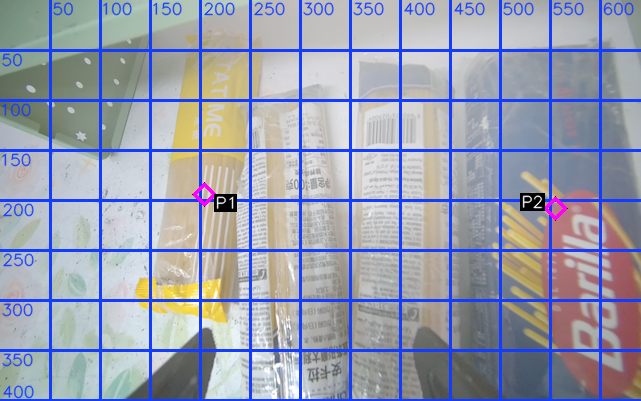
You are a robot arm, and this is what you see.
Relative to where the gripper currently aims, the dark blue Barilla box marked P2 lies 122 millimetres to the right and 39 millimetres up.
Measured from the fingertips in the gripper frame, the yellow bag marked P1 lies 87 millimetres to the left, 17 millimetres up and 110 millimetres forward.
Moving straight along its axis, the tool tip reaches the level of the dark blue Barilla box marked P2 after 38 millimetres.
